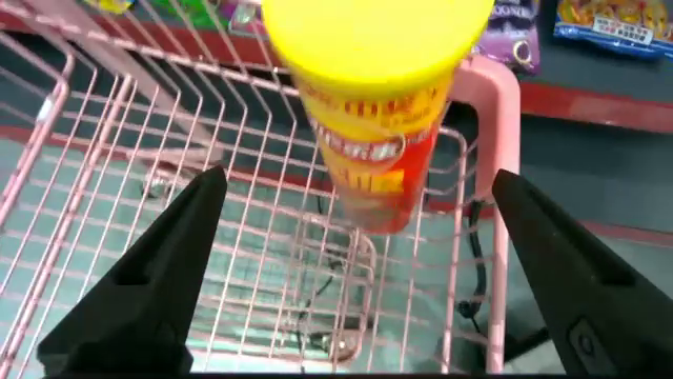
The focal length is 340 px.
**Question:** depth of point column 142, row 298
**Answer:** 7.7 cm

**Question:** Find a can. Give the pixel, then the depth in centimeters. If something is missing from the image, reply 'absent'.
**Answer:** column 375, row 137, 12.5 cm

